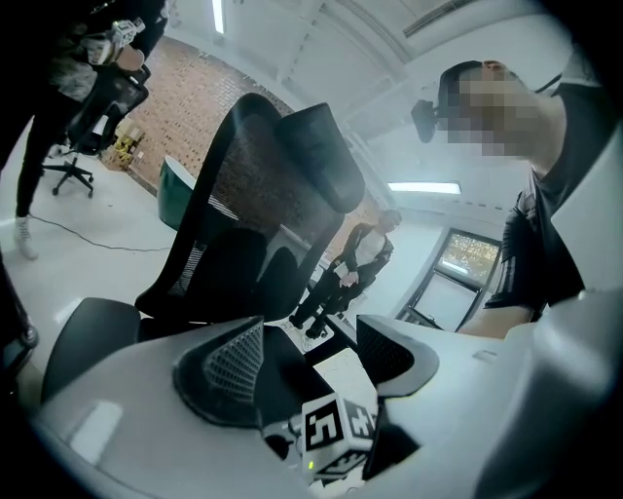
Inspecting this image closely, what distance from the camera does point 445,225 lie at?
2.061 m

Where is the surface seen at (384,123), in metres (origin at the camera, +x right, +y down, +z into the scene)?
(1.037, -1.821, 1.620)

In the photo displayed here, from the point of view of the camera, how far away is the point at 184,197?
4.180 ft

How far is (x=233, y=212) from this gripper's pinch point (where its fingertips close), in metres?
0.294

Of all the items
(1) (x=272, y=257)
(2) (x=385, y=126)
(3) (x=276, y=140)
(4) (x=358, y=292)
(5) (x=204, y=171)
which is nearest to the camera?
(5) (x=204, y=171)

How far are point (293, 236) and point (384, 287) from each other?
2.540 m

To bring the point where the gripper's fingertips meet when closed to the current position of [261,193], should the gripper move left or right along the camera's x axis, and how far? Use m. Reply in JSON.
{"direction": "left", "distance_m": 0.130}

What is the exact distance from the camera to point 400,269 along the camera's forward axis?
7.819ft

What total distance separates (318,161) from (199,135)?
8.158 feet

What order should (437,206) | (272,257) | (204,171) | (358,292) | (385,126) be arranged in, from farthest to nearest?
(437,206) → (385,126) → (358,292) → (272,257) → (204,171)

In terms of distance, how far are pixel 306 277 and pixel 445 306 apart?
2598mm

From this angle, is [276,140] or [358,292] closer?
[276,140]

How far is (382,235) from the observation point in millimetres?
1358

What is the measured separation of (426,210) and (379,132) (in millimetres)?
1707

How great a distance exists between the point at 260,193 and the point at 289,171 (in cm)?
9.9

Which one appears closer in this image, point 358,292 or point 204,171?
point 204,171

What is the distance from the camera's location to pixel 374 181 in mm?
2796

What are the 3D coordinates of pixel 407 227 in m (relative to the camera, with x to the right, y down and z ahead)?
(1.914, -0.431, 2.652)

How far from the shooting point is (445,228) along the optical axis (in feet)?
6.815

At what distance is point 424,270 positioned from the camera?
212.8cm

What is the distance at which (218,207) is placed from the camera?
27.0cm

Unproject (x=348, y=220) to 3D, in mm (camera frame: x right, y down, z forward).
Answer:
(751, -579, 2937)

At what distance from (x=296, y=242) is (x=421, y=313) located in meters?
2.715

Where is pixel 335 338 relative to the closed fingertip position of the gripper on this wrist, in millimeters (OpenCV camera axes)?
(71, 255, 346)

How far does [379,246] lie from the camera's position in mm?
1322

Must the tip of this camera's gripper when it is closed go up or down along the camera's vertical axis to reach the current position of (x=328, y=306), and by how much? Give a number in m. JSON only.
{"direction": "down", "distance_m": 0.528}
